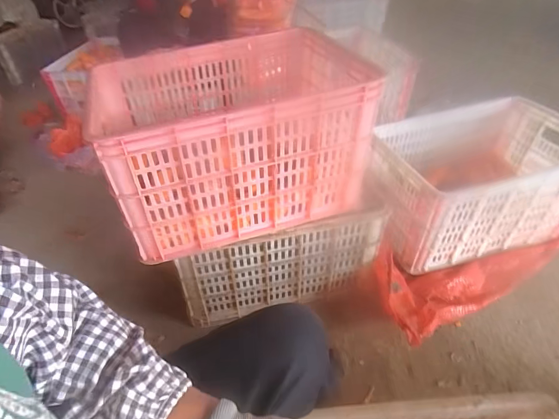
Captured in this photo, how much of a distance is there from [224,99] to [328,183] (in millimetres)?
346

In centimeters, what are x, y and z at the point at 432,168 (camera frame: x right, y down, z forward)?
(48.0, -12.7, 119.2)

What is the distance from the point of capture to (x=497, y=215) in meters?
0.894

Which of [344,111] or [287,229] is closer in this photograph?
[344,111]

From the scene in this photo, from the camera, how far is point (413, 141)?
1.099 metres

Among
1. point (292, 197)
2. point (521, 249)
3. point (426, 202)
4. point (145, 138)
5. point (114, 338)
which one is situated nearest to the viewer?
point (114, 338)

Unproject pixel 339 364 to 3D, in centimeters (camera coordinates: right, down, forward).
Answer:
(12.5, 33.5, 75.4)

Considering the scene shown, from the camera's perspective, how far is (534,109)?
1.024 metres

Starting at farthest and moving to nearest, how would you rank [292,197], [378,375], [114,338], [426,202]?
[426,202] → [378,375] → [292,197] → [114,338]

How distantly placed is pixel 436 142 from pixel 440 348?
0.601 metres

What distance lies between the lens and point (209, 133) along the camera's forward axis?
1.744 feet

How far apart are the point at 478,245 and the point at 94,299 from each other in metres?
0.935

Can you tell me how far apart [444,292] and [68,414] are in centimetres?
86.3

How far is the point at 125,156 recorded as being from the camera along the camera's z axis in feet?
1.646

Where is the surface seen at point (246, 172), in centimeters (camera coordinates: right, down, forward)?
(-6.0, -6.2, 60.3)

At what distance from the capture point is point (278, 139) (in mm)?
590

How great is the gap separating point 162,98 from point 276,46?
0.280 meters

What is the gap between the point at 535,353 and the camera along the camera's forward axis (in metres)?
0.815

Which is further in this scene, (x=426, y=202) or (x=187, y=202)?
(x=426, y=202)

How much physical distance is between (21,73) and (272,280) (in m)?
1.892

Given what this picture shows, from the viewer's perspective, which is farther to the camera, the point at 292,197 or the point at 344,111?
the point at 292,197

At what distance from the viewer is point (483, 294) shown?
35.32 inches

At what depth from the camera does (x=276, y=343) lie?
0.391 metres
